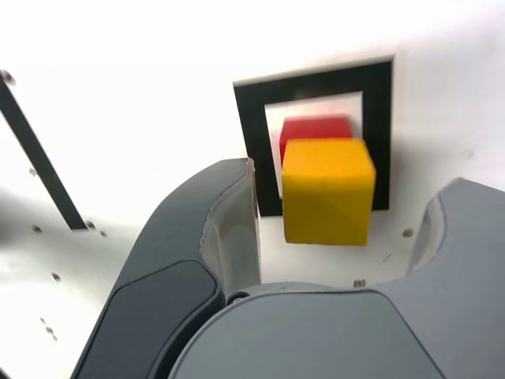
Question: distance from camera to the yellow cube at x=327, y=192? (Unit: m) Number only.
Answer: 0.142

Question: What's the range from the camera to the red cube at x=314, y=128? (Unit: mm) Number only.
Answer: 185

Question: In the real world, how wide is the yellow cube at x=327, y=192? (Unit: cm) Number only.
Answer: 4.1

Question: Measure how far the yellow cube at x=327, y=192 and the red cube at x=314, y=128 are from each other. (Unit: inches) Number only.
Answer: 2.3

